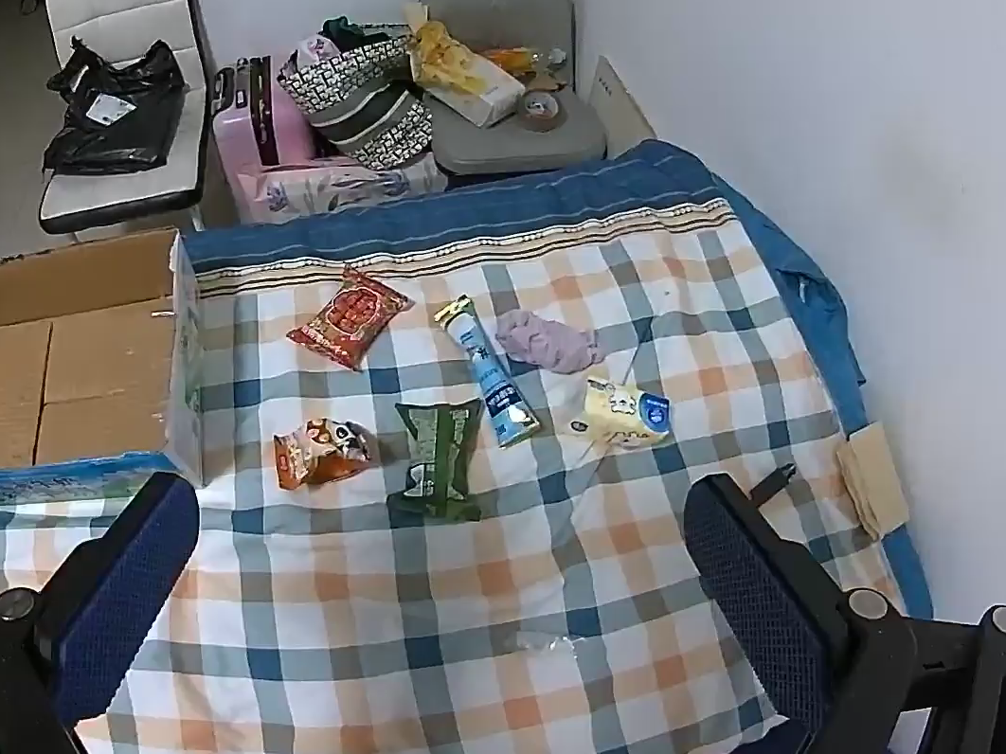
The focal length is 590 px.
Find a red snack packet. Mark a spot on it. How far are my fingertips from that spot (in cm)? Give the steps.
Where the fingertips would meet: at (444, 471), depth ≈ 12.9 cm
Red snack packet: at (358, 314), depth ≈ 59.9 cm
Forward = object depth − fingertip depth = 59.9 − 12.9 = 47.0 cm
Right of the fingertips ≈ -8.5 cm
Down from the fingertips ≈ -3.3 cm
Straight-line distance = √(forward² + right² + down²) = √(47.0² + (-8.5)² + (-3.3)²) = 47.9 cm
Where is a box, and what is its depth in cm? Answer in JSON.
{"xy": [53, 383], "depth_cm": 55.1}
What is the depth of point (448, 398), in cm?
57.2
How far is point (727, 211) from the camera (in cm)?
67.7
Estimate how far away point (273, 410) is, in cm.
55.5
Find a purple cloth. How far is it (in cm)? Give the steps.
Location: (531, 339)
Opposite edges: (496, 327), (599, 361)
Size in the image = √((599 − 496)² + (361 − 327)²) = 108 px
Physical size ≈ 11.3 cm
Depth = focal length × physical size / size in the image = 590 × 11.3 / 108 = 61.7 cm
